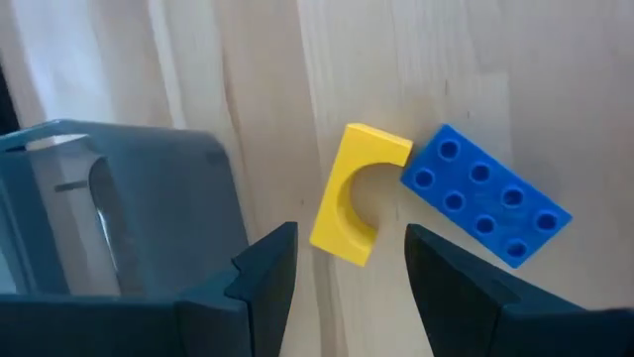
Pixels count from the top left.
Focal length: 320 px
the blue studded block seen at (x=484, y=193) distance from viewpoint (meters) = 0.163
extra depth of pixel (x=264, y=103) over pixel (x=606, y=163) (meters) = 0.060
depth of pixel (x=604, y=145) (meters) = 0.160
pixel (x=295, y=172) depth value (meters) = 0.219
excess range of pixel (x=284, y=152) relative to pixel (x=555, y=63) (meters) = 0.057
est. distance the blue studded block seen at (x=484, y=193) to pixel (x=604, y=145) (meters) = 0.065
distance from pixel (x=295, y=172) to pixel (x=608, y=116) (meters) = 0.174
